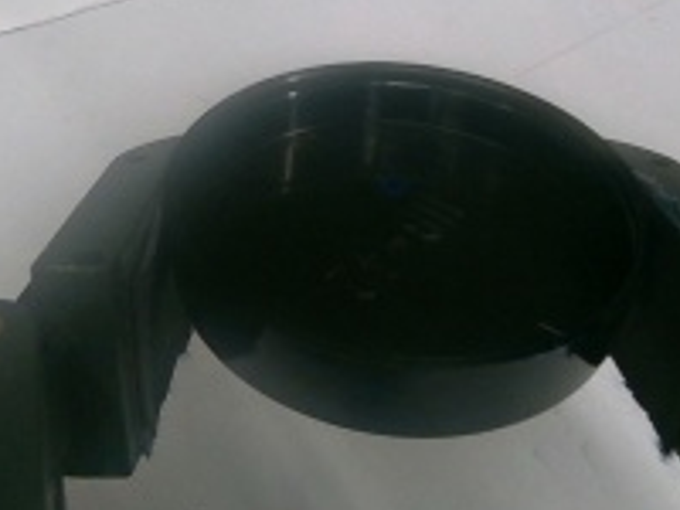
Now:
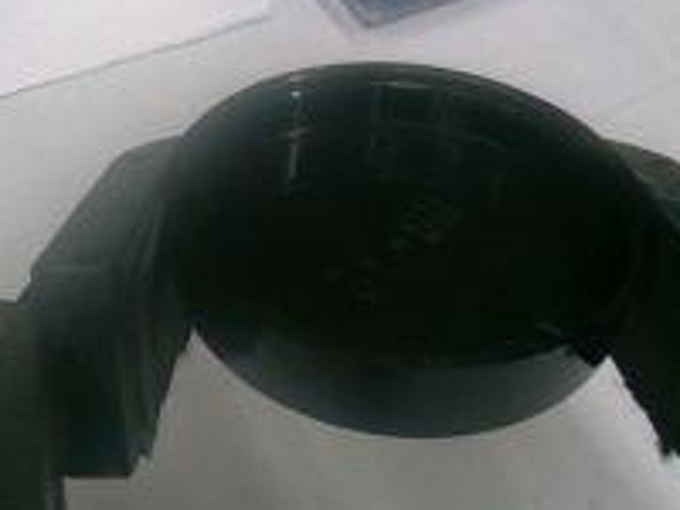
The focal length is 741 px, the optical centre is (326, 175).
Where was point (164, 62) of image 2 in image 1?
[131, 7]
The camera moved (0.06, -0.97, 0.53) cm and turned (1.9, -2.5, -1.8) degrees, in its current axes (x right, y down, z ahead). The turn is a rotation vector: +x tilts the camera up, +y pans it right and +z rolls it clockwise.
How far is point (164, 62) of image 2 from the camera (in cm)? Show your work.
Match in image 1: (131, 7)
Lens distortion: small
Without the rotation = (131, 7) rotated by (-1.9, 2.5, 1.8) degrees = (171, 29)
Disparity in y = 29 - 62 = -33 px
Pixels from centre = 29 - 175 = -146 px
Depth = (focal length * move down - pixels from centre * move ahead) / disparity = (741 * (-0.97) - (-146) * 0.53) / (-33) = (-718.77 - (-77.38)) / (-33) = -641.39 / (-33) = 19.4 cm
